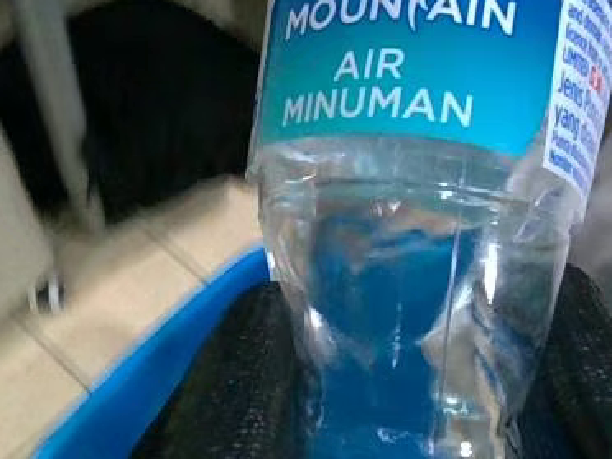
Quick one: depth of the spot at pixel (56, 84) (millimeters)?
674 mm
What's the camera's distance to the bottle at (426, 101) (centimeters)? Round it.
7 cm
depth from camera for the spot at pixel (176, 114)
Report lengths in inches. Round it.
34 in
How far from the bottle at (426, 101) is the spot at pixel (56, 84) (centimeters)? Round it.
67 cm
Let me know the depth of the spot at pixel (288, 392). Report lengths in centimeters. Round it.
7 cm
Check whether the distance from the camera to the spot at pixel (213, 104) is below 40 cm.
nope
